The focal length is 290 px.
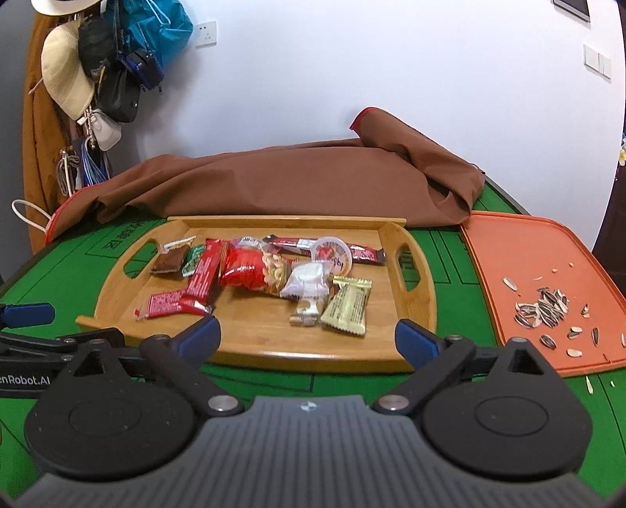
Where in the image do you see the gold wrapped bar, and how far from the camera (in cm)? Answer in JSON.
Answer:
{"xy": [348, 307], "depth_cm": 26.9}

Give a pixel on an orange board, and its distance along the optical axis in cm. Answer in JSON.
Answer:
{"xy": [548, 250], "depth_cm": 36.2}

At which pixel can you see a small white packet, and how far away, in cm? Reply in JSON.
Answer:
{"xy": [307, 285], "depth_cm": 27.1}

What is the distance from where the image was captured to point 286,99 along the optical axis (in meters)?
0.864

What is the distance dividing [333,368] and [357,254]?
6.35 inches

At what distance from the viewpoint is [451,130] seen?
819mm

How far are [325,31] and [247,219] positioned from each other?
0.714 meters

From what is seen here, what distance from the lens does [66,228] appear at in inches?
17.38

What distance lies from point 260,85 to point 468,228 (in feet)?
2.563

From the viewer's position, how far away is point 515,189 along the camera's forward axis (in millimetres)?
865

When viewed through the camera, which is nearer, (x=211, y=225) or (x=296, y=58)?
(x=211, y=225)

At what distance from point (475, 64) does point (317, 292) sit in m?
0.921

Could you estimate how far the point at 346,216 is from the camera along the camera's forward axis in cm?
43.9

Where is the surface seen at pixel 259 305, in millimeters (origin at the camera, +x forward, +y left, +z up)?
(292, 50, -58)

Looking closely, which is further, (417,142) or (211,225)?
(417,142)

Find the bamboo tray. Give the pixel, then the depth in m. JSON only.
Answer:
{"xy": [274, 348], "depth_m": 0.222}

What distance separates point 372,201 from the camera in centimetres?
45.6

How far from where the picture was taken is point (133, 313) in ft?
0.911

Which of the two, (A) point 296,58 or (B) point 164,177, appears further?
(A) point 296,58

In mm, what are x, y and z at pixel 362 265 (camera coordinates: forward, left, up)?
(347, -64, -20)

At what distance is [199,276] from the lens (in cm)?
29.1
